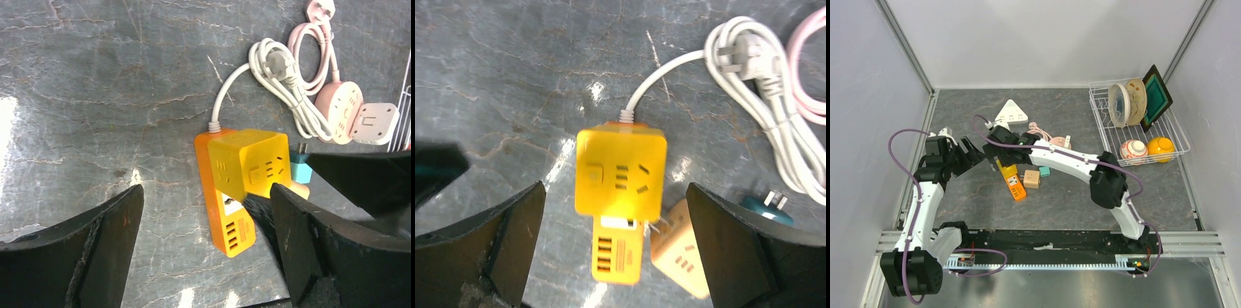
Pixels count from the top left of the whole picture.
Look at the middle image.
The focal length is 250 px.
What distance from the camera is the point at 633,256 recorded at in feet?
0.798

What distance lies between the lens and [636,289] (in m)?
0.286

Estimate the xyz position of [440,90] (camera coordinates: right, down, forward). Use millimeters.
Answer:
(-188, -68, 261)

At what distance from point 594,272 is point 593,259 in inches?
0.57

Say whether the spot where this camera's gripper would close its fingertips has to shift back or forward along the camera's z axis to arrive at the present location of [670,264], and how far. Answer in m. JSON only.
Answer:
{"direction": "forward", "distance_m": 0.064}

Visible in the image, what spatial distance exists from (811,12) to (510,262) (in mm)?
291

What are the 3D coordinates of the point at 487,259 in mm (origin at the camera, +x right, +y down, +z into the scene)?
(-46, 37, 87)

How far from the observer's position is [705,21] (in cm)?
22.4

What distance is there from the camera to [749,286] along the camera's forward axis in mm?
78

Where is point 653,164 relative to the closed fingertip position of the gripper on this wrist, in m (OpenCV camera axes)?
(0.024, -0.014, 0.013)

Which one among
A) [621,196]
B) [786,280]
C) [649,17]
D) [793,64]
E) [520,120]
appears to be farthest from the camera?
[520,120]

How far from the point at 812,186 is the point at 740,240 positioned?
0.175 m

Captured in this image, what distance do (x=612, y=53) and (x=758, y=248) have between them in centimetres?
21.2

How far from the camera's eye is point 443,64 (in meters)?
0.256

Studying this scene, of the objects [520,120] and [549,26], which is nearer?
[549,26]

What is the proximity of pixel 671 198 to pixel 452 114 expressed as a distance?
0.248 metres

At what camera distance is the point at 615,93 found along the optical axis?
0.245 meters

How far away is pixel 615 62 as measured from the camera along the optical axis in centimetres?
23.9

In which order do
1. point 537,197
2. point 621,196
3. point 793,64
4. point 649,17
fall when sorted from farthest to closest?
1. point 649,17
2. point 793,64
3. point 621,196
4. point 537,197

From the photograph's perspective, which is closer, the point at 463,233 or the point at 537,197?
the point at 463,233

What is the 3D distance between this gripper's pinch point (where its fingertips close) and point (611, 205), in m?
0.026

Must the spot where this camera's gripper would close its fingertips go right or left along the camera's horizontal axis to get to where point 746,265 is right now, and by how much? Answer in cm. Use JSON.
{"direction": "right", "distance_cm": 4.3}

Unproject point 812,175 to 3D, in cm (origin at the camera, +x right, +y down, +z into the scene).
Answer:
(16.8, 1.9, 21.6)

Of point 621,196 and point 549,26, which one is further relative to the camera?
point 549,26

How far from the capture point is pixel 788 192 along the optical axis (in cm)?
24.7

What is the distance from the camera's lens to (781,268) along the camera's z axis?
62 millimetres

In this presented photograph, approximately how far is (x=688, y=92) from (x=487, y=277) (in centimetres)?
21.3
